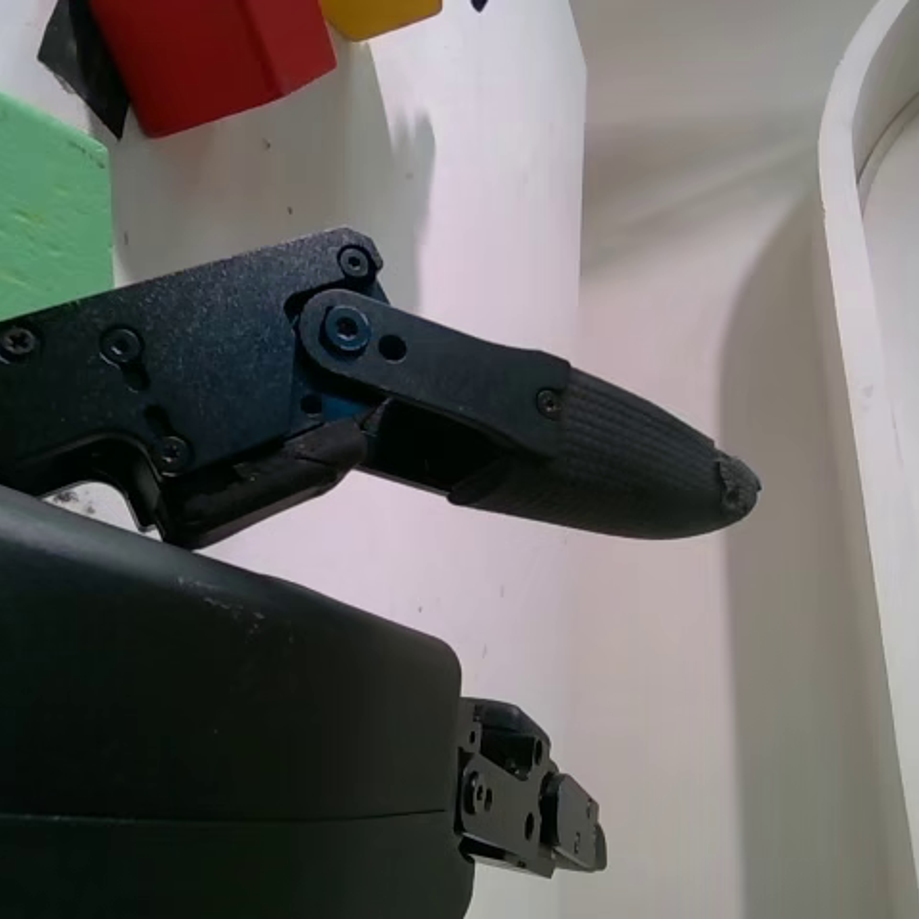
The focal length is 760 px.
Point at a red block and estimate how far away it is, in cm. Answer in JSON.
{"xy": [198, 62], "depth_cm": 19.9}
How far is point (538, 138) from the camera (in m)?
0.65
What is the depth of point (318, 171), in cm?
30.9
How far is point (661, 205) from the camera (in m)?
0.84
